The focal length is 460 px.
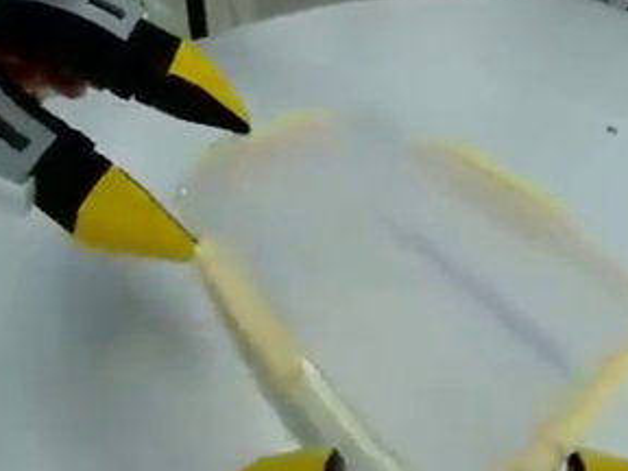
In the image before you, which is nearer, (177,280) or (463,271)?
(463,271)

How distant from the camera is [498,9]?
63.3cm

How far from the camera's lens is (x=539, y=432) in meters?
0.155

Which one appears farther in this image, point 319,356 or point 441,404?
point 319,356

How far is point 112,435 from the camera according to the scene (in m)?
0.180

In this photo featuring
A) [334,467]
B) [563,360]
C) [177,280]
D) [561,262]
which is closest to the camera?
[334,467]

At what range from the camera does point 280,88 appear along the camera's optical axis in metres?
0.420

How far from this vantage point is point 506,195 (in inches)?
10.54

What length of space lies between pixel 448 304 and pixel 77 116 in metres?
0.438

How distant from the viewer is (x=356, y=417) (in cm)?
17.4

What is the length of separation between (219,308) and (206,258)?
0.038 metres

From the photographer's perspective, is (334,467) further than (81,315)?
No

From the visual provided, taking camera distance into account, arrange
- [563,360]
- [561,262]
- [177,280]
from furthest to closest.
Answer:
[177,280] > [561,262] > [563,360]

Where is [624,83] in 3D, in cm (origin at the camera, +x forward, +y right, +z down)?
(40.1, 32.6, -17.4)

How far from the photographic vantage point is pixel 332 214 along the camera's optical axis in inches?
10.60

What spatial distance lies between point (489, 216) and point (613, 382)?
12.1cm

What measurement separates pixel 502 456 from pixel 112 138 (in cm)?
39.1

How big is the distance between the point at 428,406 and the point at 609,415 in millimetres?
78

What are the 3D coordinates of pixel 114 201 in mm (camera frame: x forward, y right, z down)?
(145, -68, -11)

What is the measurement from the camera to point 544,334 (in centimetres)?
18.8

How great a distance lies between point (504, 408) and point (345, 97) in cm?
30.0

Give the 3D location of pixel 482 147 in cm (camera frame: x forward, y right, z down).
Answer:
(31.2, 11.9, -6.5)

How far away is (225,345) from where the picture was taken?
21.0cm
